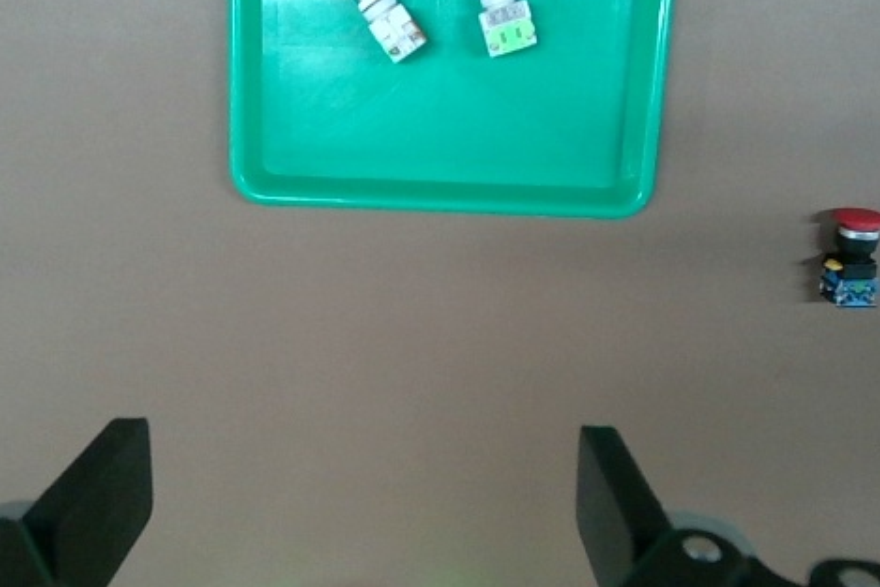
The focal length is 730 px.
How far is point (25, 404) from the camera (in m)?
0.653
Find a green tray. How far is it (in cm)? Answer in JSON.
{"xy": [545, 128], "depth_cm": 59.5}
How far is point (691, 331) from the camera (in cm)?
63.1
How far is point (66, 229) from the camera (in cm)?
61.8
